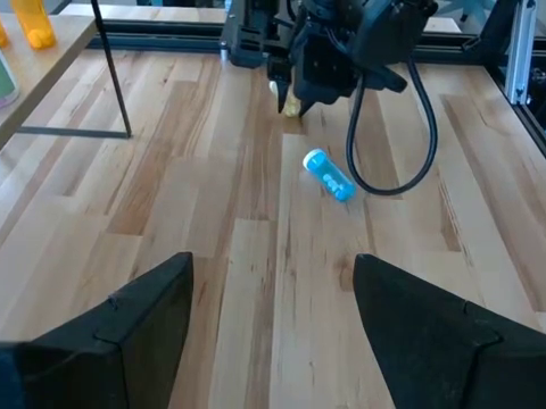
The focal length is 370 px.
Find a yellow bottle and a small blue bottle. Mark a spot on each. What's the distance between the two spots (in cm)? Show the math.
Yellow bottle: at (33, 17), depth ≈ 29.7 cm
Small blue bottle: at (319, 165), depth ≈ 40.8 cm
Gap across the image ≈ 27.6 cm
Depth gap = 40.8 - 29.7 = 11.1 cm
Straight-line distance = √(gap across the image² + depth gap²) = √(27.6² + 11.1²) = 29.7 cm
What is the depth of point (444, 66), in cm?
58.6
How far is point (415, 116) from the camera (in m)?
0.499
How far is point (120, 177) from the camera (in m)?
0.421
